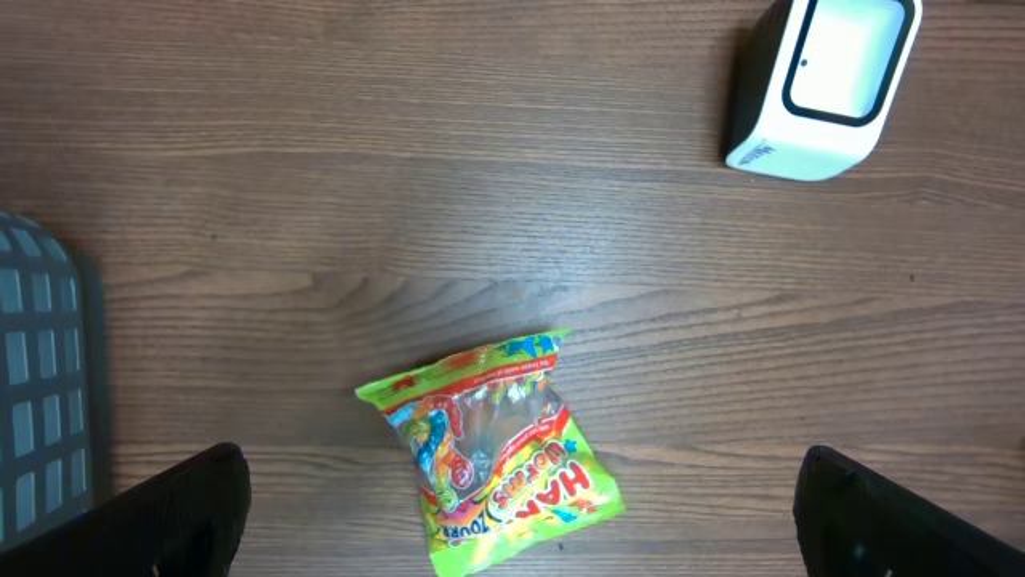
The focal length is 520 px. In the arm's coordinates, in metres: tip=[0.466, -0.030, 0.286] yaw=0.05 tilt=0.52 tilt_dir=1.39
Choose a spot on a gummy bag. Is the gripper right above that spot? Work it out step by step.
Gummy bag: at (518, 488)
Spot straight below the gripper: (465, 359)
Gap right in the picture ≈ 0.038 m
Gap up in the picture ≈ -0.088 m
Picture right, in the arm's axes = (cos(yaw), sin(yaw)) = (cos(0.05), sin(0.05)) = (0.999, 0.050)
Picture up, in the arm's axes = (-sin(yaw), cos(yaw)) = (-0.050, 0.999)
Move = gap right × picture right + gap up × picture up = 0.038 × (0.999, 0.050) + (-0.088) × (-0.050, 0.999) = (0.042, -0.086) m
Goal = tip + move = (0.466, -0.030) + (0.042, -0.086) = (0.508, -0.116) m
Distance to move = √(0.042² + (-0.086)²) = 0.096 m
Lined up (within 0.02 m)? 0.096 ≥ 0.02, so no
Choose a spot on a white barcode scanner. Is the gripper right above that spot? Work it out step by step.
White barcode scanner: at (824, 58)
Spot straight below the gripper: (465, 359)
Gap right in the picture ≈ 0.230 m
Gap up in the picture ≈ 0.201 m
Picture right, in the arm's axes = (cos(yaw), sin(yaw)) = (cos(0.05), sin(0.05)) = (0.999, 0.050)
Picture up, in the arm's axes = (-sin(yaw), cos(yaw)) = (-0.050, 0.999)
Move = gap right × picture right + gap up × picture up = 0.230 × (0.999, 0.050) + 0.201 × (-0.050, 0.999) = (0.220, 0.212) m
Goal = tip + move = (0.466, -0.030) + (0.220, 0.212) = (0.686, 0.182) m
Distance to move = √(0.220² + 0.212²) = 0.306 m
Lined up (within 0.02 m)? 0.306 ≥ 0.02, so no
